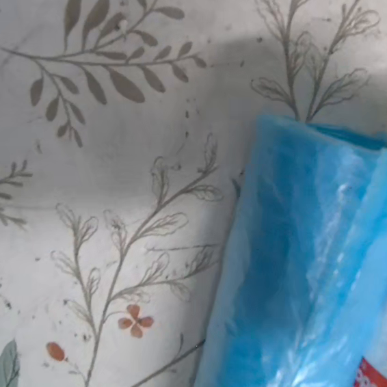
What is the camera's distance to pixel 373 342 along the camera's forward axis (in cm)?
12.7

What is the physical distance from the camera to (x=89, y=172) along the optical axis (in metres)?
0.16

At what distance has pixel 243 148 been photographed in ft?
0.51

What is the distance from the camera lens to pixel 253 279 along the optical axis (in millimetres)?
121

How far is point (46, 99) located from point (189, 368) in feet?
0.34

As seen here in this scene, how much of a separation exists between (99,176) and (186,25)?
0.06 m

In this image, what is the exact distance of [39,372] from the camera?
18.1cm

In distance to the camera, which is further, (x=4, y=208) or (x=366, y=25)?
(x=4, y=208)

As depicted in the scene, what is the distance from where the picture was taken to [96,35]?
0.15 metres

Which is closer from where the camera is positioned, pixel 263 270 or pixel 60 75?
pixel 263 270

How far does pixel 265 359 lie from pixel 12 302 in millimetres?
101

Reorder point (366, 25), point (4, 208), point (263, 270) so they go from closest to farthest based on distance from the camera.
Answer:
point (263, 270), point (366, 25), point (4, 208)

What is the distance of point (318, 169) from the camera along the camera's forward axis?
0.11 meters

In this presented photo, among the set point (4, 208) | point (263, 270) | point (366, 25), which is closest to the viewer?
point (263, 270)

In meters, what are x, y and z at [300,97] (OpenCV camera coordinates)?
(0.036, -0.030, 0.149)

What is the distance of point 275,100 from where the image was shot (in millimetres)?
150

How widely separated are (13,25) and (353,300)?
0.13m

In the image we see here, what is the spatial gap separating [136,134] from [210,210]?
0.115 feet

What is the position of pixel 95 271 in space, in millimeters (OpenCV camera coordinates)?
(-34, 26, 170)

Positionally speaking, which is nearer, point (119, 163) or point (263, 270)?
point (263, 270)

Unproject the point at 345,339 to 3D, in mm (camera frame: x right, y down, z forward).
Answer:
(40, 36, 119)

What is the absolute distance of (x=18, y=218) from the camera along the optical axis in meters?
0.17
